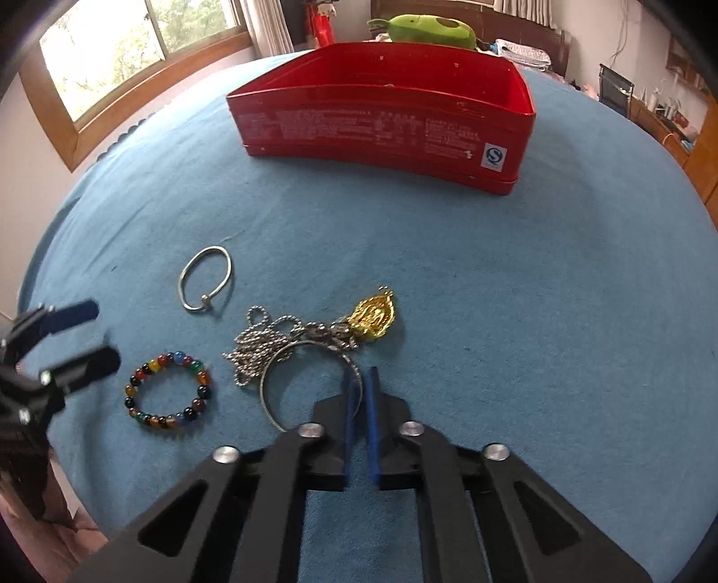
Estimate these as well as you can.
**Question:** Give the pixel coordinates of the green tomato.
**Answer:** Not in frame.

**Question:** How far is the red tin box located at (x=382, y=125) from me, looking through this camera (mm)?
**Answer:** 161 mm.

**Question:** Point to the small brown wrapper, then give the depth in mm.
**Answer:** No small brown wrapper in this image.

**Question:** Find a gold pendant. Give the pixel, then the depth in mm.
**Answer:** (x=374, y=316), 136 mm

